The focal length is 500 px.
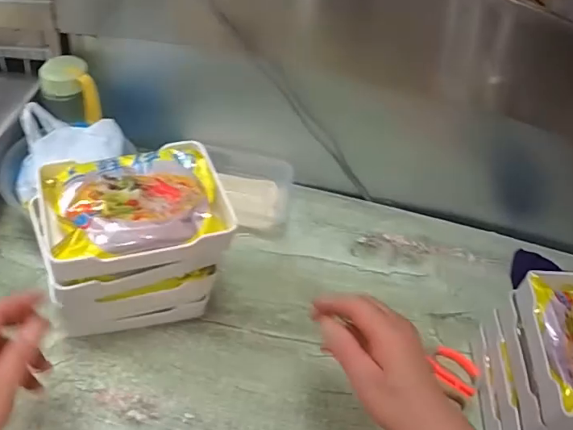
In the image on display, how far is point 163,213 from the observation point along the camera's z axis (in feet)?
1.358

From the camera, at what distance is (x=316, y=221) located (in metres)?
0.692

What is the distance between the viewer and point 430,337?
61.0cm

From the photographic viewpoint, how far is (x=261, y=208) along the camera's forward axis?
2.224ft

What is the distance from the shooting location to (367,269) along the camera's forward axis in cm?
65.8

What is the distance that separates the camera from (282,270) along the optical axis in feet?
2.070

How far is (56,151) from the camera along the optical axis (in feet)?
1.706

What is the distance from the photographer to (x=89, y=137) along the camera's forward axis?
0.529 metres
